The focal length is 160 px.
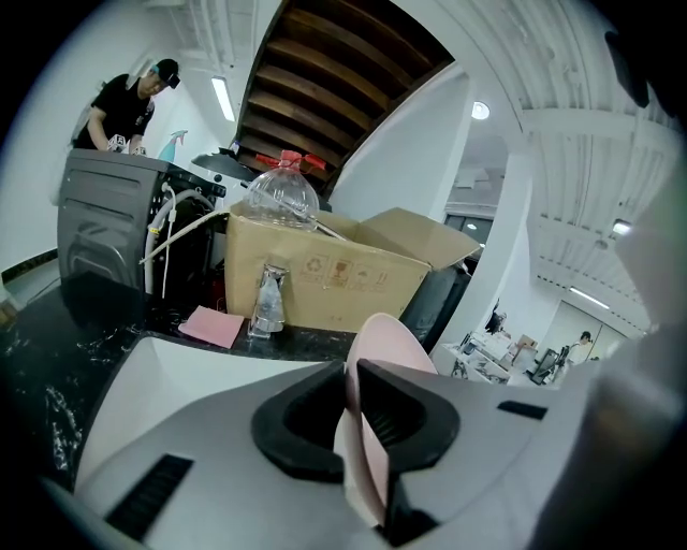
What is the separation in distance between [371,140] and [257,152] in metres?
1.339

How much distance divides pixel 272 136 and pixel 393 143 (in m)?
1.288

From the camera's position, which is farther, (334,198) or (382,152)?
(334,198)

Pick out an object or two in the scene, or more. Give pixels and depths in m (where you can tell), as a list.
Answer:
- cardboard box (327, 274): 0.370 m
- person (120, 98)
- pink cloth (210, 326): 0.259 m
- small clear bottle (267, 303)

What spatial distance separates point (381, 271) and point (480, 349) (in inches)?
42.48

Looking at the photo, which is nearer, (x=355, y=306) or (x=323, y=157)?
(x=355, y=306)

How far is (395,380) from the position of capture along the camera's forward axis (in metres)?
0.073

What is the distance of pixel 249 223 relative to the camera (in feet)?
0.901

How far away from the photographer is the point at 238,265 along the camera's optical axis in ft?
0.989

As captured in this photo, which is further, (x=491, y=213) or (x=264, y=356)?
(x=491, y=213)

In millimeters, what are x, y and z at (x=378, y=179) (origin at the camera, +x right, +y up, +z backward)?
(267, 805, -1213)

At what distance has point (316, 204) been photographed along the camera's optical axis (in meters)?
0.494

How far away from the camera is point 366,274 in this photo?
40.1cm

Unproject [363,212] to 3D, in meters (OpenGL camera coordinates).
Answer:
(0.143, 0.536, -1.283)

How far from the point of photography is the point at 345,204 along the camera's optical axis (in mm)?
1648

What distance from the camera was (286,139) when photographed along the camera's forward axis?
4.523 ft

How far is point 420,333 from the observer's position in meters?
1.108

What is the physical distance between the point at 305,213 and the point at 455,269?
1.167 metres
